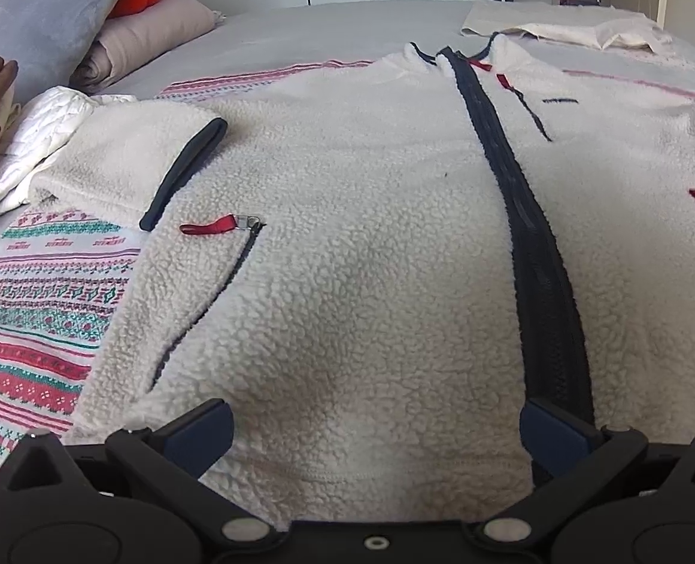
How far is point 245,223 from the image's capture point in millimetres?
294

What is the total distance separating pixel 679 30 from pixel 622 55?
1407 mm

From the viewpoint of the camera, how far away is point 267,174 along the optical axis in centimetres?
35.0

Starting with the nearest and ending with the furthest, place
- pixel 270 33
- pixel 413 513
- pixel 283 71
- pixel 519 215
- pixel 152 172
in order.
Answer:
1. pixel 413 513
2. pixel 519 215
3. pixel 152 172
4. pixel 283 71
5. pixel 270 33

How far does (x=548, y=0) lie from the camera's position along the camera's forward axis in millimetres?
2898

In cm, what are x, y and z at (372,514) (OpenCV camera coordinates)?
(0.8, 8.5, 14.7)

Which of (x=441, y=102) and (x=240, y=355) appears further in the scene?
(x=441, y=102)

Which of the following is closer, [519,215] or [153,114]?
[519,215]

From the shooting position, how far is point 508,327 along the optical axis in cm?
19.4

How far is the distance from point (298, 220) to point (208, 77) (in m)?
0.58

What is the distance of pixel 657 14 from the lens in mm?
1417

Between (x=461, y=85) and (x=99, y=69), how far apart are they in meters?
0.81

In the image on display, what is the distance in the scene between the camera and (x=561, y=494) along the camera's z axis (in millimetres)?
64

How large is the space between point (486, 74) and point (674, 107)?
248 mm

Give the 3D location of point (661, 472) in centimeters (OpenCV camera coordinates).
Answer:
(6.8, 4.1, 7.2)

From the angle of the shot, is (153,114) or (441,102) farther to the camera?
(441,102)

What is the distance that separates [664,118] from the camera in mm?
376

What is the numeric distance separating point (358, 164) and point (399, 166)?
34 mm

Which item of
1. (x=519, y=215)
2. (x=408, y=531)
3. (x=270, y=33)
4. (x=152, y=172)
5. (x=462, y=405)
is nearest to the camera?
(x=408, y=531)

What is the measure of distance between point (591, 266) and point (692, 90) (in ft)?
2.23

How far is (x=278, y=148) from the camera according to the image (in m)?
0.39

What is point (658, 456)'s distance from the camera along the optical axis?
7.4 cm

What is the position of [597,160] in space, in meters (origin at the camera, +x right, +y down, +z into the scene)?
(0.204, -0.102, 0.315)
